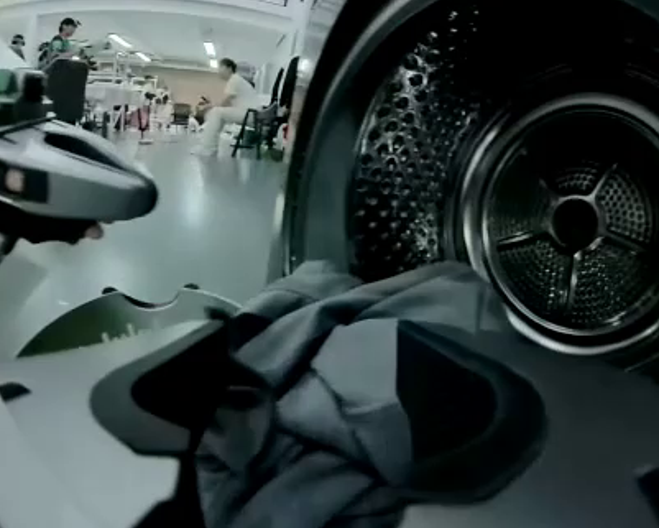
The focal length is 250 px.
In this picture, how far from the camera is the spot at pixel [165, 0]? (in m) ~2.22 meters
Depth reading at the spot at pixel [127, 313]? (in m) ~0.31 meters
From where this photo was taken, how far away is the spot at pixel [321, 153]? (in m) ~0.28 meters
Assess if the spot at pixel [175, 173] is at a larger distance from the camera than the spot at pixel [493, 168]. yes
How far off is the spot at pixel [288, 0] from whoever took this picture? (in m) ~3.02 meters
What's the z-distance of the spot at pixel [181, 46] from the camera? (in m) ~3.14 meters
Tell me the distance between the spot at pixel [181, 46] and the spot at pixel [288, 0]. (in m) ~2.41 meters
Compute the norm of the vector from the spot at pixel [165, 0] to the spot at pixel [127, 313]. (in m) ~5.70 meters
